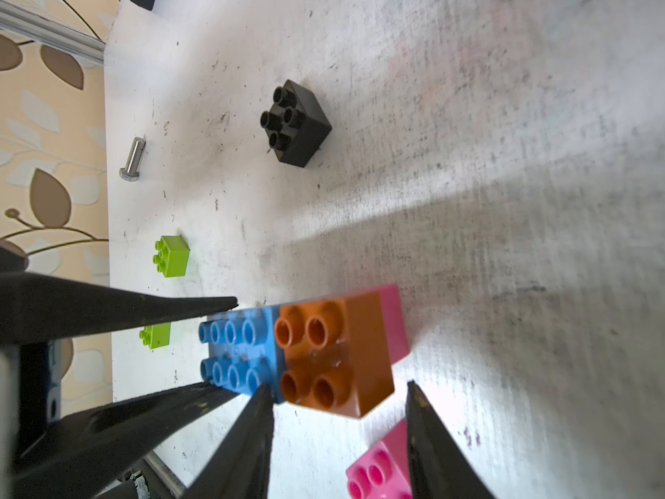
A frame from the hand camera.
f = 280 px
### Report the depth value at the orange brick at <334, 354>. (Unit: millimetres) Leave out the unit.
94

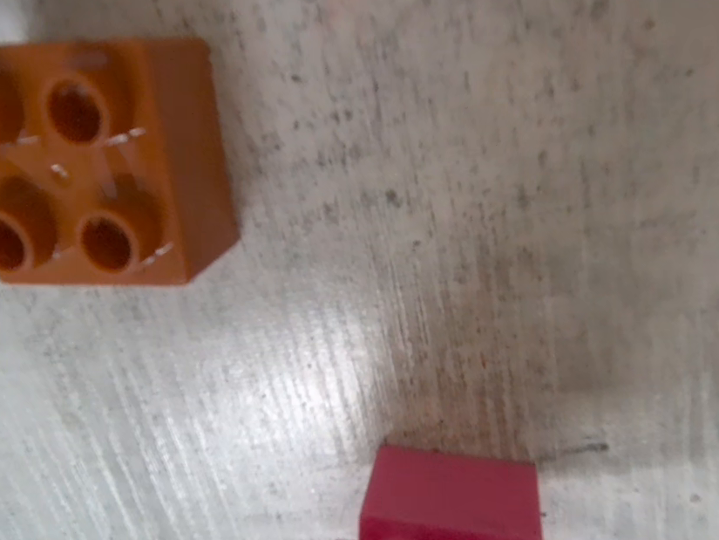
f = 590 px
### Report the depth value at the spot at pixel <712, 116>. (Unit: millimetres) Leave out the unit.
87

